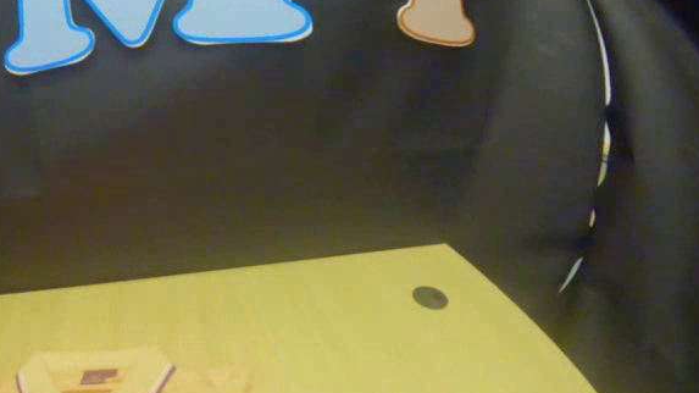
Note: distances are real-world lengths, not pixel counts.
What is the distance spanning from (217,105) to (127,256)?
0.257m

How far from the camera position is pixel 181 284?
1.544 ft

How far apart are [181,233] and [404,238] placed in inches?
14.51

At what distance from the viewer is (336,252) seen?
23.94 inches

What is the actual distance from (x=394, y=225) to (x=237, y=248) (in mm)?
261

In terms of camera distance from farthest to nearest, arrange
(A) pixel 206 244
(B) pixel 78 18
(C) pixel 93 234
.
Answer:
1. (A) pixel 206 244
2. (C) pixel 93 234
3. (B) pixel 78 18

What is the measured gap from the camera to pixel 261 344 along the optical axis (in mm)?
391

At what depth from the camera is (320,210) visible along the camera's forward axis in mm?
561

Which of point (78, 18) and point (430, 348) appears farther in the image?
point (430, 348)

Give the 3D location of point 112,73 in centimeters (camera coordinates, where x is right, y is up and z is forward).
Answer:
(-24.0, 17.2, 36.4)

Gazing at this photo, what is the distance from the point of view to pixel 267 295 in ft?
1.581

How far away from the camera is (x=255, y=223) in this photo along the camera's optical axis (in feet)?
1.709

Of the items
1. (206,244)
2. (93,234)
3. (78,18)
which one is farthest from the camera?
(206,244)

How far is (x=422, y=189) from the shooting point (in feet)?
2.090

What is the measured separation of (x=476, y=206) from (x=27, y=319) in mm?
736

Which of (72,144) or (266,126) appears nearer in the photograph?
(72,144)

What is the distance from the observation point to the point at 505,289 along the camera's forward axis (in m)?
0.721

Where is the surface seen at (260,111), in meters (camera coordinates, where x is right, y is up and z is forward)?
(-0.099, 0.118, 0.460)

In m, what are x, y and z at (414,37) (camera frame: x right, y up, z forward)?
(0.115, 0.255, 0.513)

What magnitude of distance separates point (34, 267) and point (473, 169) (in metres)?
0.713

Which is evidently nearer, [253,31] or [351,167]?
[253,31]

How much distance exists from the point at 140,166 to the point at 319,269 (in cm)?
30.0

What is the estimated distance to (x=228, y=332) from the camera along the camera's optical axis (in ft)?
1.311
